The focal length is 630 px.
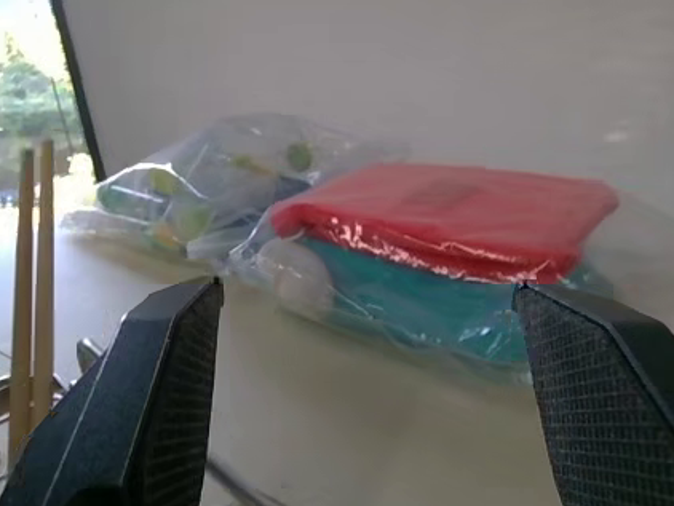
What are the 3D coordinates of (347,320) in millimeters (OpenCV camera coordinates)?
(7, 48, 456)

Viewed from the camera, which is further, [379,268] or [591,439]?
[379,268]

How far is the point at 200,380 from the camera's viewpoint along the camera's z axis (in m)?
0.080

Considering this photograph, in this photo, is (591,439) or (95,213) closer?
(591,439)

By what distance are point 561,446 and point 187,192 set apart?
604 mm

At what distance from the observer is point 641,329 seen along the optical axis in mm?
78

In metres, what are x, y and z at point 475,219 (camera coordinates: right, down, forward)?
(0.100, -0.024, 0.473)

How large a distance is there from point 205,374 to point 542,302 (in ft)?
0.164

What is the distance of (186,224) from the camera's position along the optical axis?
607 millimetres

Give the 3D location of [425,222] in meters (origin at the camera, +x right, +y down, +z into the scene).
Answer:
(0.064, -0.022, 0.473)

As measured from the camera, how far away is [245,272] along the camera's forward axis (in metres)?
0.499

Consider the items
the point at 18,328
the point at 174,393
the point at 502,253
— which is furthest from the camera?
the point at 502,253

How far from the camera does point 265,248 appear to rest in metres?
0.495

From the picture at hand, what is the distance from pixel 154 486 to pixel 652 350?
5.7cm

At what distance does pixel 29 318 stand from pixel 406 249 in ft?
0.933

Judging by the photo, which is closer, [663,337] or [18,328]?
[663,337]

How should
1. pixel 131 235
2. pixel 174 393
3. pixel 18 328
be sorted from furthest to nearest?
1. pixel 131 235
2. pixel 18 328
3. pixel 174 393

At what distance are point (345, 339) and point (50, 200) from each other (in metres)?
0.298

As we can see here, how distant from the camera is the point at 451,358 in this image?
0.418m

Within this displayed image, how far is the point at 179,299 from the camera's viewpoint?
8.4 cm

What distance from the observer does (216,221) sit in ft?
1.997

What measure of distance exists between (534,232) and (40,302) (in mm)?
333

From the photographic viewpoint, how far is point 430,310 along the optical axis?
429mm
